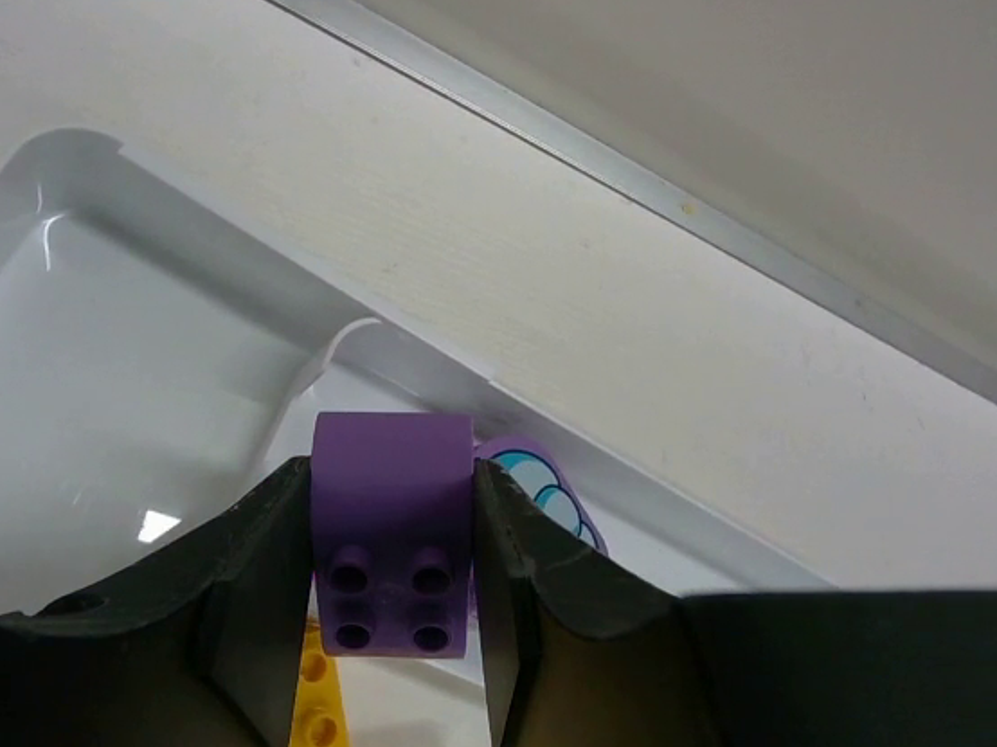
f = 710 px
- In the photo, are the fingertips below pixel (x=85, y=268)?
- yes
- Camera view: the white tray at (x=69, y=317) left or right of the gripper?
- left
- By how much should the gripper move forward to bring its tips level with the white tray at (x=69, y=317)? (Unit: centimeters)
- 5.9 centimeters
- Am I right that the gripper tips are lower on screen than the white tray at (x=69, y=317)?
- yes
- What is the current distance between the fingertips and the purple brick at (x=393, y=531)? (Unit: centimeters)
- 1.6 centimeters
